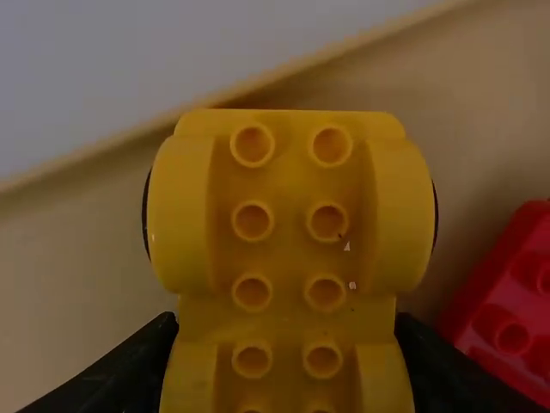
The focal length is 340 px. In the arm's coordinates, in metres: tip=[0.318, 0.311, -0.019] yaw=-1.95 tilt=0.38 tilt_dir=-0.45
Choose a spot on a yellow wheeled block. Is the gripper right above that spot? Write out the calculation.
Yellow wheeled block: at (288, 224)
Where the gripper would land: (284, 331)
Offset right in the image: about 0.001 m
Offset up in the image: about 0.033 m
Image right, in the arm's axes = (cos(yaw), sin(yaw)) = (cos(-1.95), sin(-1.95)) = (-0.370, -0.929)
Image up, in the arm's axes = (-sin(yaw), cos(yaw)) = (0.929, -0.370)
Move = offset right * image right + offset up * image up = 0.001 * (-0.370, -0.929) + 0.033 * (0.929, -0.370) = (0.030, -0.013) m
Target = tip + move = (0.318, 0.311) + (0.030, -0.013) = (0.348, 0.298) m
Length of the move = sqrt(0.030^2 + (-0.013)^2) = 0.033 m
Lined up (within 0.02 m)? 0.033 >= 0.02, so no
